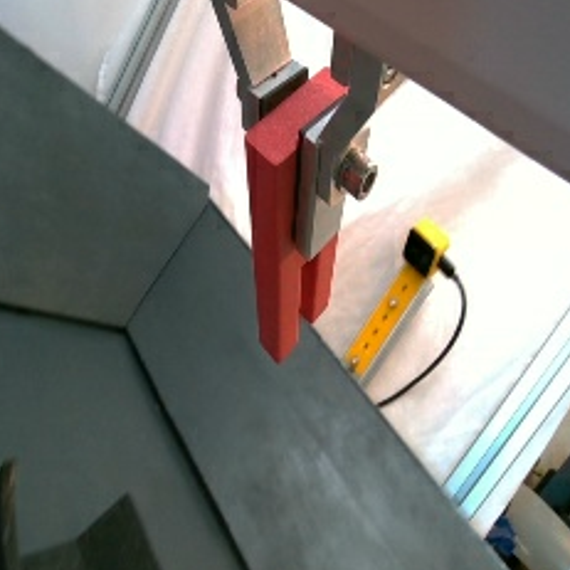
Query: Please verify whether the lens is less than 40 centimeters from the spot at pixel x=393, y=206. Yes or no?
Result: no
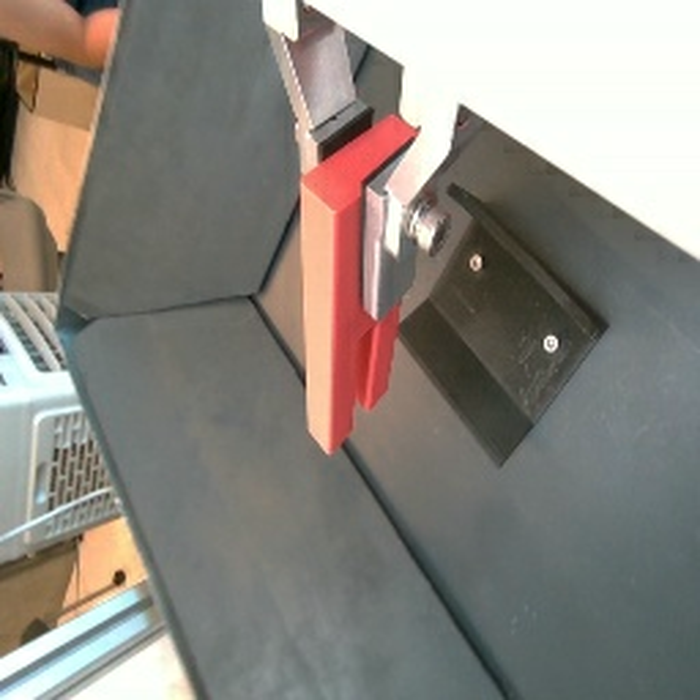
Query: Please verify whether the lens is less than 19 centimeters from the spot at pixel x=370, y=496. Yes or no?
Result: no
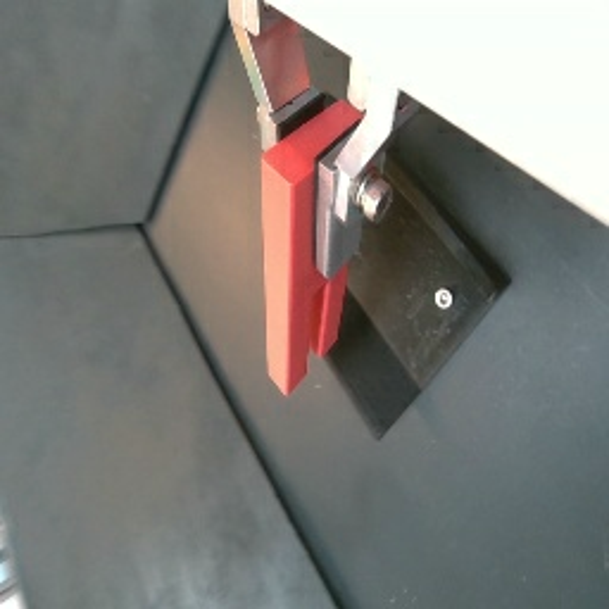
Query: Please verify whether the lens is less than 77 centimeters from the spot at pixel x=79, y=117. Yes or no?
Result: yes
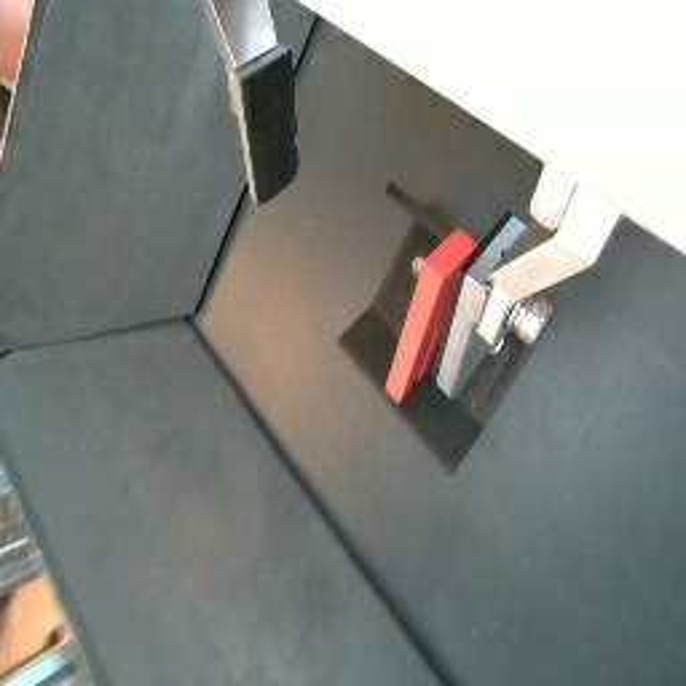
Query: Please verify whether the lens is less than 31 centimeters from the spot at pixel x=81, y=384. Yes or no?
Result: no
